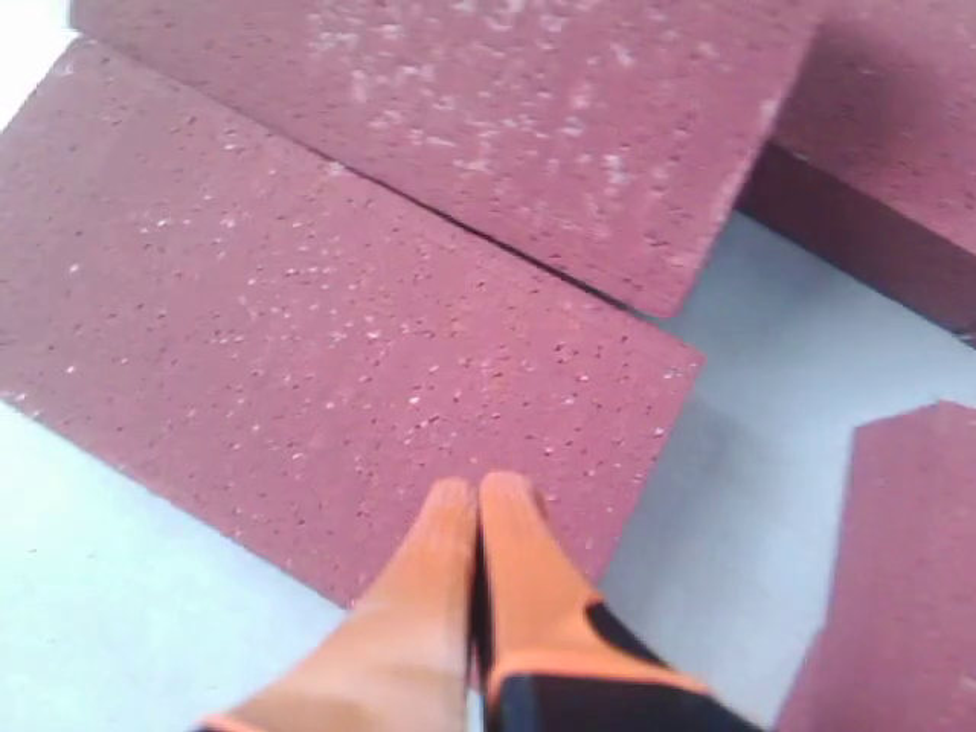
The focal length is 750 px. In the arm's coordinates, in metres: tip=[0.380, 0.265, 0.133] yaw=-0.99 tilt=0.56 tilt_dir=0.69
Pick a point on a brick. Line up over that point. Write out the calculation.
Brick: at (241, 321)
Spot straight below the gripper: (497, 511)
Offset right in the picture ≈ -0.078 m
Offset up in the picture ≈ 0.055 m
Picture right, in the arm's axes = (cos(yaw), sin(yaw)) = (cos(-0.99), sin(-0.99)) = (0.549, -0.836)
Picture up, in the arm's axes = (-sin(yaw), cos(yaw)) = (0.836, 0.549)
Move = offset right * picture right + offset up * picture up = -0.078 * (0.549, -0.836) + 0.055 * (0.836, 0.549) = (0.003, 0.095) m
Goal = tip + move = (0.380, 0.265) + (0.003, 0.095) = (0.383, 0.360) m
Distance to move = sqrt(0.003^2 + 0.095^2) = 0.095 m
Lined up already (within 0.02 m)? 0.095 >= 0.02, so no
